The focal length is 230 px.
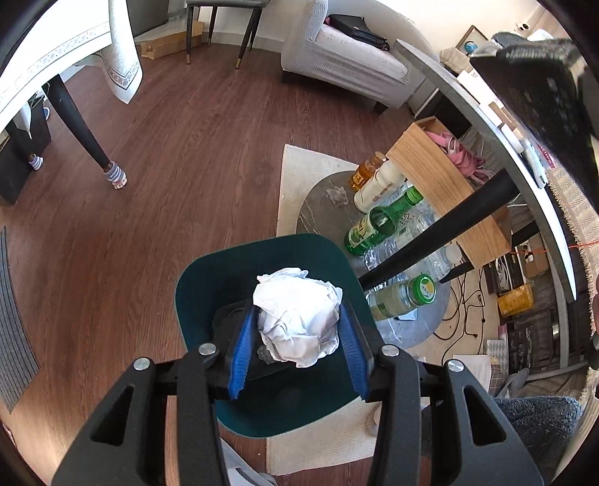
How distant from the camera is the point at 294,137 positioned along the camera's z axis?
2.612 feet

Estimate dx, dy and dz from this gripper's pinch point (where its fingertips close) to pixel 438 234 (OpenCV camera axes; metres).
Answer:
(0.155, -0.049, 0.088)

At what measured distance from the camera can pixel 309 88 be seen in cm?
101.6

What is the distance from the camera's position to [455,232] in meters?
0.20

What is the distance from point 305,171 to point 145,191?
508 millimetres

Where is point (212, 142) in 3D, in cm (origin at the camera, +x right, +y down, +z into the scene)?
(-28.4, -35.0, 67.4)

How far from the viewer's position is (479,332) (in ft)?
2.36

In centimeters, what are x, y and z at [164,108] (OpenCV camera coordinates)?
(-53.1, -55.8, 68.2)

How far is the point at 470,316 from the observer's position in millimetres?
734

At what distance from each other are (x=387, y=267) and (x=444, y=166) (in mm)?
173

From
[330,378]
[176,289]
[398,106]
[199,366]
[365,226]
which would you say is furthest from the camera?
[398,106]

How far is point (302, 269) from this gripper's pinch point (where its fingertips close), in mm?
251

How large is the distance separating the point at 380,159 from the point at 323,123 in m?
0.54

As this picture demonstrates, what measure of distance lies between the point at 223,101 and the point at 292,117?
0.983ft

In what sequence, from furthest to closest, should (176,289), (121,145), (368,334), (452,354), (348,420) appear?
(452,354) > (121,145) > (348,420) > (176,289) > (368,334)

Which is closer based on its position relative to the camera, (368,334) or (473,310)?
(368,334)

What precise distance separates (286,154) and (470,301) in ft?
3.12

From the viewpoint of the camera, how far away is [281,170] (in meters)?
0.71

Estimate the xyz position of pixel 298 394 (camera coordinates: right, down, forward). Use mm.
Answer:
(1, 226, 303)

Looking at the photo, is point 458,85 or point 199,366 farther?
point 458,85

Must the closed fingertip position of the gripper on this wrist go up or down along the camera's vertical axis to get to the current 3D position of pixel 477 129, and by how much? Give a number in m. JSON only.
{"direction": "up", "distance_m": 0.122}

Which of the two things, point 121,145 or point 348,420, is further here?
point 121,145

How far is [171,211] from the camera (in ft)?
1.78

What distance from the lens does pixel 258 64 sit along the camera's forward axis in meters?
1.02

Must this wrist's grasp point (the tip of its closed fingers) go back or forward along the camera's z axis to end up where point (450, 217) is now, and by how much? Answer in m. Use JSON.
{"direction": "forward", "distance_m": 0.069}

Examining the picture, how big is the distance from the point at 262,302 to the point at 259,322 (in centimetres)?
1.1

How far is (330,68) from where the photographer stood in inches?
32.43
